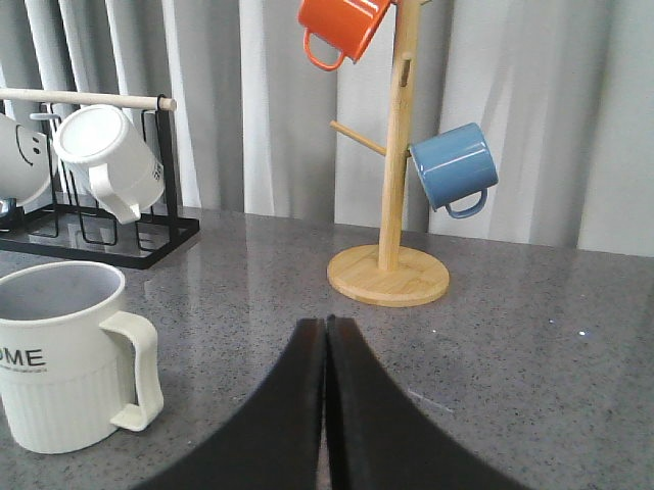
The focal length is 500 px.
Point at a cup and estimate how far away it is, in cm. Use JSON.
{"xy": [68, 372], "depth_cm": 29.8}
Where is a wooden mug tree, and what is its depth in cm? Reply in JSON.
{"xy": [384, 275], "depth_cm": 53.6}
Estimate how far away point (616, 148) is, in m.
0.596
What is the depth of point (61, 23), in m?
0.719
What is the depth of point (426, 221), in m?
0.693
